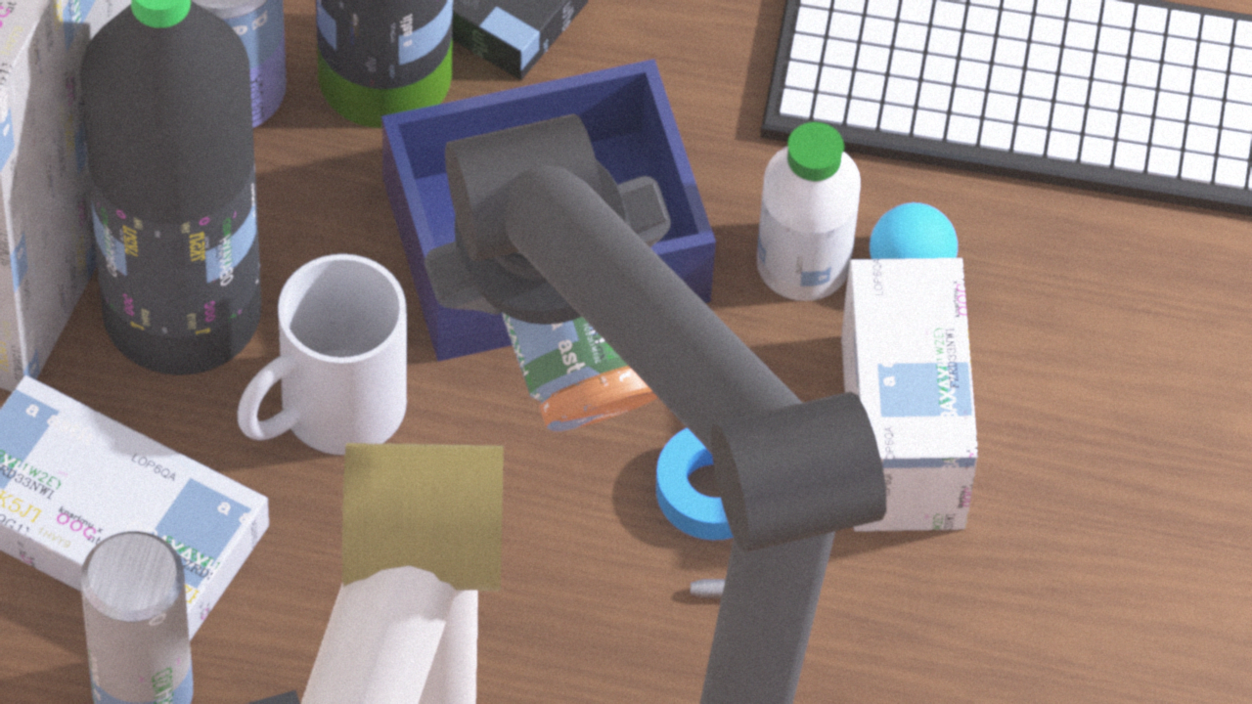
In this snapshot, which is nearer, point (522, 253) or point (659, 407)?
point (522, 253)

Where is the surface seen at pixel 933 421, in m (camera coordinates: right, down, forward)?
(0.164, 0.037, 3.060)

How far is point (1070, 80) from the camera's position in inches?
128.03

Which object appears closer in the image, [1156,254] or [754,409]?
[754,409]

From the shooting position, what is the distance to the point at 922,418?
306.1 cm

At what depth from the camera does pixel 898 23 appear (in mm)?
3272

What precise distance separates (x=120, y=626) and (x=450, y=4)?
450 millimetres

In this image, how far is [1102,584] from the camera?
10.180 feet

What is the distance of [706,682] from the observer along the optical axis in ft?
8.618

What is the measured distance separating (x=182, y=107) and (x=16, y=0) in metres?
0.101

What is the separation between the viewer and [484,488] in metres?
2.556

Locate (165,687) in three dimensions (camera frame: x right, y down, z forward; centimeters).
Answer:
(-24.0, 17.5, 299.7)

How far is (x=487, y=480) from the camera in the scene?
255.8 centimetres

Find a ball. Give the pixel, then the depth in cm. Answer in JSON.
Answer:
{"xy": [913, 235], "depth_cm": 315.9}

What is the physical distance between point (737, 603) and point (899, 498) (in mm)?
580

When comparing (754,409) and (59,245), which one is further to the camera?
(59,245)

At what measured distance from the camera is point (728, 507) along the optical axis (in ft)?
7.952

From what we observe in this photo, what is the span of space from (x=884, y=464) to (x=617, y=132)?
295 mm
